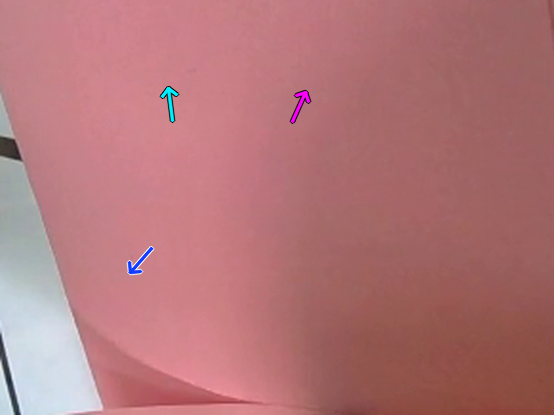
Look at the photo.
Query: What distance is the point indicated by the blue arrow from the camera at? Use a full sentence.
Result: The estimated depth of the point indicated by the blue arrow from the camera is 11.9 cm.
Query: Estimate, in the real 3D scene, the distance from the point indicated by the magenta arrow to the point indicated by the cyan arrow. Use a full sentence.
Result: As the crow flies, the point indicated by the magenta arrow to the point indicated by the cyan arrow is 2.4 cm.
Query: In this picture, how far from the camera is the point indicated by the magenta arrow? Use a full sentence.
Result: The distance from the camera to the point indicated by the magenta arrow is 8.0 cm.
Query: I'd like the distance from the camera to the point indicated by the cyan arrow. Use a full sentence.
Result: The point indicated by the cyan arrow is at a depth of 9.7 cm.
